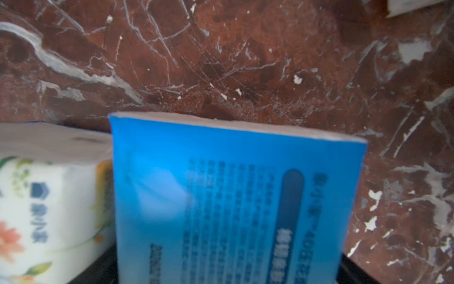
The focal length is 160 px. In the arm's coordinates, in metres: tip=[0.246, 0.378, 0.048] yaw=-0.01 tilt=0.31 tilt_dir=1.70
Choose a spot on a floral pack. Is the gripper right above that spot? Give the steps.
Floral pack: pixel (49, 208)
Where the gripper would land: (224, 201)
Gap right in the image ≈ -0.062 m
Gap up in the image ≈ 0.033 m (measured in the arm's xy plane; from this camera angle, the point appears below the landing spot)
Image right, in the arm's axes = (cos(yaw), sin(yaw)) = (cos(-0.01), sin(-0.01)) = (1.000, -0.010)
Image up, in the arm's axes = (-sin(yaw), cos(yaw)) = (0.010, 1.000)
Move = gap right * image right + gap up * image up = -0.062 * (1.000, -0.010) + 0.033 * (0.010, 1.000) = (-0.062, 0.034) m
Target = tip + move = (0.246, 0.378) + (-0.062, 0.034) = (0.184, 0.412) m
Length of the move = sqrt((-0.062)^2 + 0.034^2) = 0.071 m
Lined up (within 0.02 m)? 0.071 >= 0.02, so no
